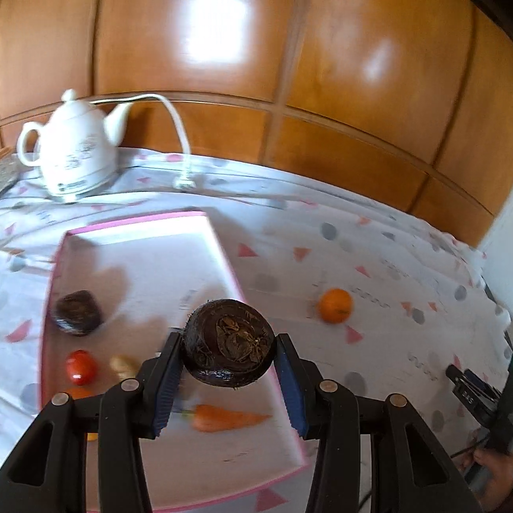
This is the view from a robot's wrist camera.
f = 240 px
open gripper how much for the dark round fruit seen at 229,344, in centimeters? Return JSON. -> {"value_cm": 4.3}
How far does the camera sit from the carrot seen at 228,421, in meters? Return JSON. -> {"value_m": 0.155}
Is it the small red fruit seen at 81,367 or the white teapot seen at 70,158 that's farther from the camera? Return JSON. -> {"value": "white teapot"}
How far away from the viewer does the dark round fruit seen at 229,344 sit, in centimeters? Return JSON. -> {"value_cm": 10.2}
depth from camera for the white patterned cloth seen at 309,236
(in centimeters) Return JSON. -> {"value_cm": 35.6}
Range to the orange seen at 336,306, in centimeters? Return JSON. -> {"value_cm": 23.8}
